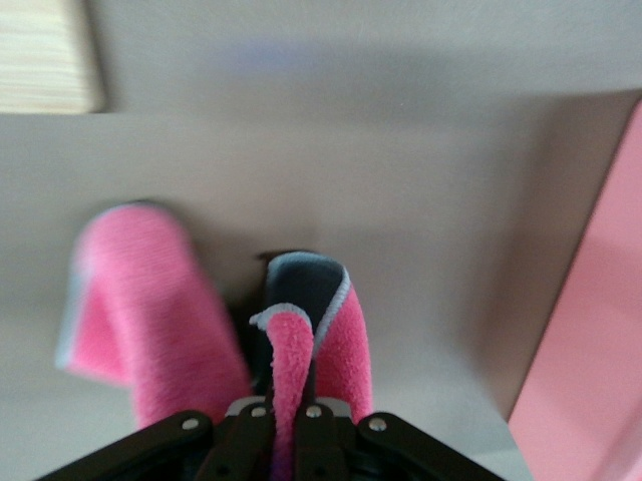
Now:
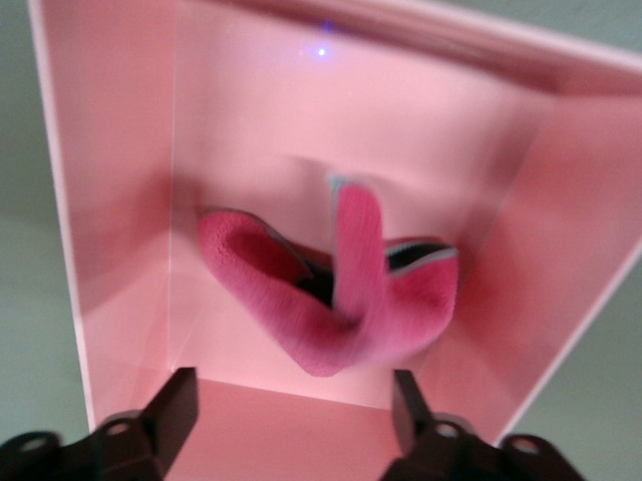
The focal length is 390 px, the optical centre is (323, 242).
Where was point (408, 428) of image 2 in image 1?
on the gripper
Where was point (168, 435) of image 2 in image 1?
on the gripper
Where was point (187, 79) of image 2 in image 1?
[618, 169]
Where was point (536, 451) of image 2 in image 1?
on the gripper
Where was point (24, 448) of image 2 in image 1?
on the gripper
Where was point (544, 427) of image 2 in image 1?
out of view
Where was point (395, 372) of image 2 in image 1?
on the gripper
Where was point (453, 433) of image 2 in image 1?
on the gripper
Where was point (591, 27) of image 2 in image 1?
out of view
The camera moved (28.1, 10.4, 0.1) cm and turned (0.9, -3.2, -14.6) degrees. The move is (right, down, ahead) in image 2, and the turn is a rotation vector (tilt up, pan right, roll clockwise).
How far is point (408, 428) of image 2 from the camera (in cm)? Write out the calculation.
Match in image 1: it moves with the camera, so can't triangulate
Estimated depth ~ 12.2 cm
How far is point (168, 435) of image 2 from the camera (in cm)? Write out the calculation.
Match in image 1: it moves with the camera, so can't triangulate
Estimated depth ~ 12.4 cm
